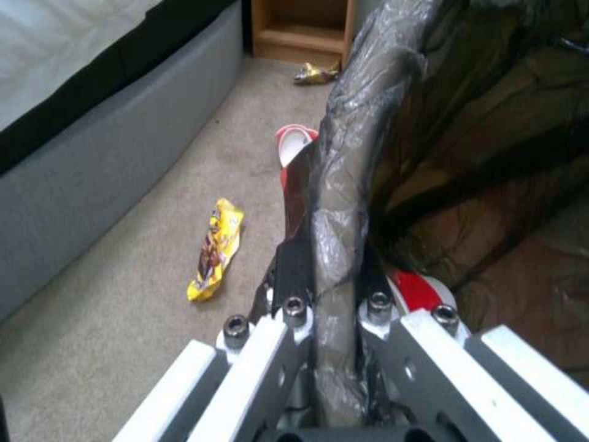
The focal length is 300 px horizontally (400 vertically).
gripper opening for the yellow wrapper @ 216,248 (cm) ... 6.4
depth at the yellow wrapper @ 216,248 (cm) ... 62.0
